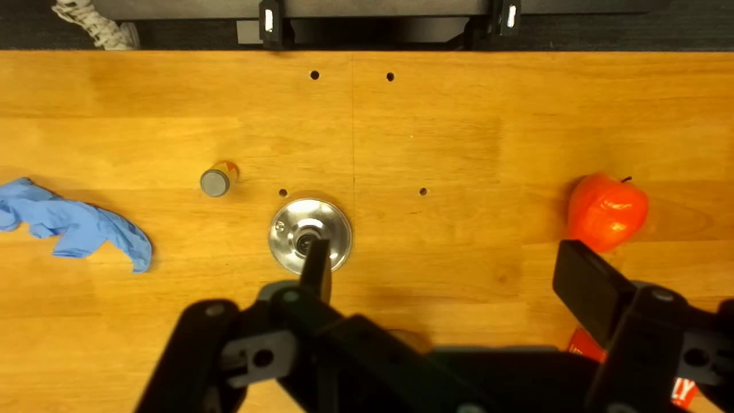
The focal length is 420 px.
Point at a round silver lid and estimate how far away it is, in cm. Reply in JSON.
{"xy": [309, 219], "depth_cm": 46.9}
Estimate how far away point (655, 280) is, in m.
0.526
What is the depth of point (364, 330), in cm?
9.3
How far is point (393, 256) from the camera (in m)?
0.500
